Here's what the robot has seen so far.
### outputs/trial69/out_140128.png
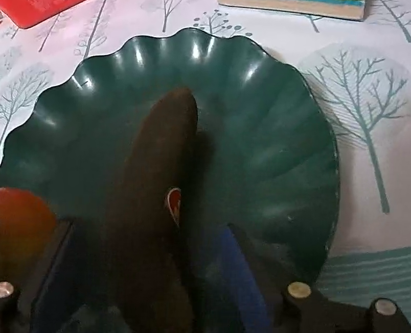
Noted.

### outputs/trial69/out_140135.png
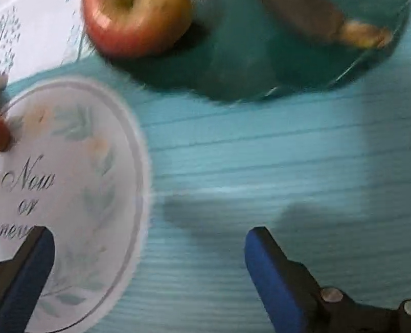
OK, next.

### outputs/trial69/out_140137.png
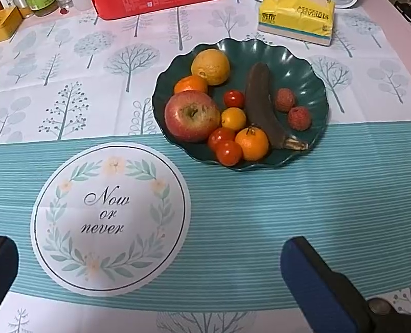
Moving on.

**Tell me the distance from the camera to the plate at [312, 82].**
The camera is 424 millimetres from the plate at [312, 82].

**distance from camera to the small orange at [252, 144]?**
352 millimetres or so.

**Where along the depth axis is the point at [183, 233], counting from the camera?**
345 millimetres.

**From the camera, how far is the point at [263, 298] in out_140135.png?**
99 millimetres or so.

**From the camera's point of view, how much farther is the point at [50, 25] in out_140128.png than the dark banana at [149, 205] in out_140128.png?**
Roughly 218 millimetres farther from the camera.

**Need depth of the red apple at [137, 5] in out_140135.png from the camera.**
It's roughly 144 millimetres from the lens.

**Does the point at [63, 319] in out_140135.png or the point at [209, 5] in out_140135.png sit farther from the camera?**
The point at [209, 5] in out_140135.png is the farther one.

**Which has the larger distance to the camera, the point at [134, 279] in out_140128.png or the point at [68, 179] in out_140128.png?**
Farther: the point at [68, 179] in out_140128.png

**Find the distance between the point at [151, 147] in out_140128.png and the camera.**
Looks like 164 millimetres.

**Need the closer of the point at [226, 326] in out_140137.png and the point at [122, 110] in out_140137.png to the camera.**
The point at [226, 326] in out_140137.png sits closer.

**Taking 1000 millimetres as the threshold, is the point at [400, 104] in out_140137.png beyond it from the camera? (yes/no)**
No.

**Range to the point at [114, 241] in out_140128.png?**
I'd say 148 millimetres.

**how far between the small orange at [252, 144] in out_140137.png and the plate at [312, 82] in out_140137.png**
Looks like 158 millimetres.

